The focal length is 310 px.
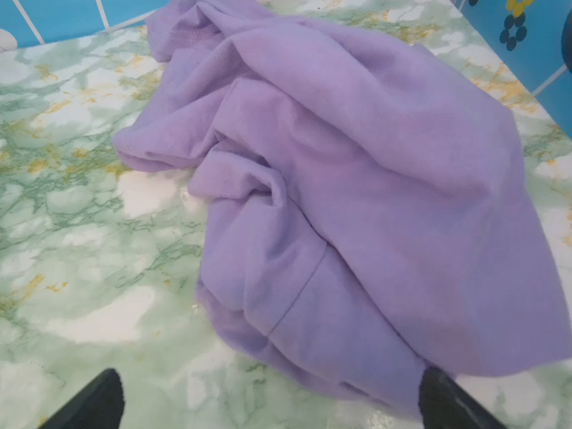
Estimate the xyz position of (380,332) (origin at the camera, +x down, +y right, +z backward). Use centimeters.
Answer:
(4.6, 3.9, -13.0)

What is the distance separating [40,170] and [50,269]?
0.298ft

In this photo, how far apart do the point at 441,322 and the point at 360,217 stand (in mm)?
50

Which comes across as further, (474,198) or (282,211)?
(282,211)

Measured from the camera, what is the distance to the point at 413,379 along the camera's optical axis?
127 millimetres

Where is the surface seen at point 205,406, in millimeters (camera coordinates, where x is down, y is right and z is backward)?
(91, -41, -154)

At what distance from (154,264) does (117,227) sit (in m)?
0.041

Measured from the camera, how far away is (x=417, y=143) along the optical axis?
12.4 cm

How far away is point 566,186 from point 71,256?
1.070ft

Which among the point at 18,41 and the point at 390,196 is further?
the point at 18,41

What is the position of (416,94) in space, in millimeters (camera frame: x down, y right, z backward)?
(-48, 55, -134)

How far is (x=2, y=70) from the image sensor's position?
302 millimetres

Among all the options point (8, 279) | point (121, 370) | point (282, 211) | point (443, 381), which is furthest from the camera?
point (8, 279)

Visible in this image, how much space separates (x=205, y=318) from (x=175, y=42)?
0.744 feet

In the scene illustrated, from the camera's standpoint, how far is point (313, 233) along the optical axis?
150mm

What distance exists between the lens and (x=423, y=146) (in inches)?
4.86

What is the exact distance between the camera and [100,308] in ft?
0.586

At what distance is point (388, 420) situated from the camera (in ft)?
0.491

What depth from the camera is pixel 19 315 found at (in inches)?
7.04

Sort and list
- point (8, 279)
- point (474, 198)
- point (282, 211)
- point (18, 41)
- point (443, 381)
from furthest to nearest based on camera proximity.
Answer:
point (18, 41), point (8, 279), point (282, 211), point (474, 198), point (443, 381)

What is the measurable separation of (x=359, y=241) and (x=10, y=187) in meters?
0.265

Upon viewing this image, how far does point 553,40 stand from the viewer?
286 mm

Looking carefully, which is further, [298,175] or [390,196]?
[298,175]
